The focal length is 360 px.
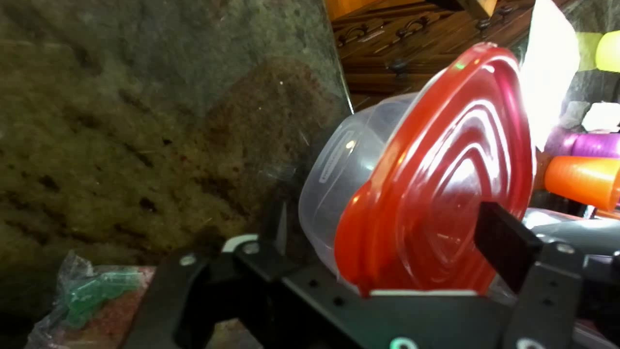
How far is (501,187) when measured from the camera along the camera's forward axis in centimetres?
23.0

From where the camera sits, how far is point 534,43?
0.426m

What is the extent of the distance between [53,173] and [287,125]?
124mm

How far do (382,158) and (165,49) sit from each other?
4.56 inches

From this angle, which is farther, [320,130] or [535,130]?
[535,130]

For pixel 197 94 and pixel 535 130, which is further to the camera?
pixel 535 130

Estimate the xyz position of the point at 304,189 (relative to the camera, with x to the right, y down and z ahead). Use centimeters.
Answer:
(-0.5, 0.9, 23.3)

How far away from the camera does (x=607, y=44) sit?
552 mm

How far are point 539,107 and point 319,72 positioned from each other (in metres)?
0.374

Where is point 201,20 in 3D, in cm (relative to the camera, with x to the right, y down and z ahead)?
(-5.6, -7.8, 17.9)

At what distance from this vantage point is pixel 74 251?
0.162 meters

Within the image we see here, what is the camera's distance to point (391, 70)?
0.532 meters

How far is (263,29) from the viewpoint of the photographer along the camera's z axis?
0.201m

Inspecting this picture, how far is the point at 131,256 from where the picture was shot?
0.181m

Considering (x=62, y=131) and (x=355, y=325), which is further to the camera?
(x=62, y=131)

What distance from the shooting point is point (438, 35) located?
0.647 m

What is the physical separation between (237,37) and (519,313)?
0.581 feet
